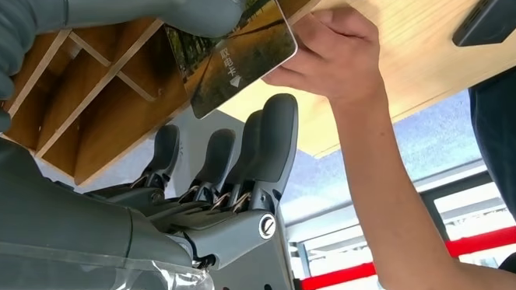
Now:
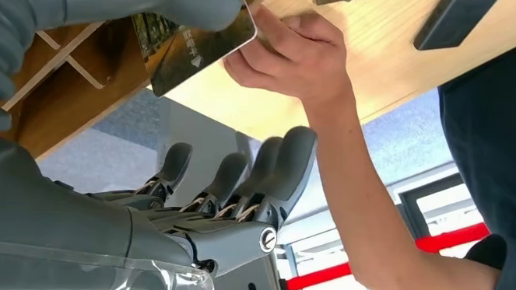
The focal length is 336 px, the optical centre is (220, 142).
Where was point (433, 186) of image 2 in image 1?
[452, 186]
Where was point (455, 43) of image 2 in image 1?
[499, 38]
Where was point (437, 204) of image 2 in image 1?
[455, 205]
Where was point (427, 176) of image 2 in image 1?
[446, 176]
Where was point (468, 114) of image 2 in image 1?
[503, 115]
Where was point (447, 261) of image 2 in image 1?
[485, 273]
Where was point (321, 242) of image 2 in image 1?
[333, 241]
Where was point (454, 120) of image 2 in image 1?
[488, 121]
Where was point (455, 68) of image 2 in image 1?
[495, 66]
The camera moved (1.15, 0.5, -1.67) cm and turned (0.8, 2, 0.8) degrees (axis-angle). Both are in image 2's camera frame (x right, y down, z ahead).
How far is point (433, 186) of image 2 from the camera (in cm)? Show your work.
Same point in image 1: (452, 186)
Lens distortion: small
Corrected for the turn = (452, 186) rotated by (-0.8, -2, -0.8) degrees = (436, 187)
Parallax in x = 436 - 433 = 3 px, too small to triangulate
Estimated depth ~ 251.7 cm
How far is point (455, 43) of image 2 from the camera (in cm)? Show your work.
Same point in image 1: (499, 38)
Lens distortion: small
Corrected for the turn = (499, 38) rotated by (-0.8, -2, -0.8) degrees = (477, 42)
Parallax in x = 477 - 455 = 22 px
Pixels from centre = 477 - 220 = 257 px
Depth = (focal length * move right - pixels from centre * move ahead) / parallax = (336 * 1.15 - 257 * (-1.67)) / 22 = (386.4 - (-429.19)) / 22 = 815.59 / 22 = 37.1 cm
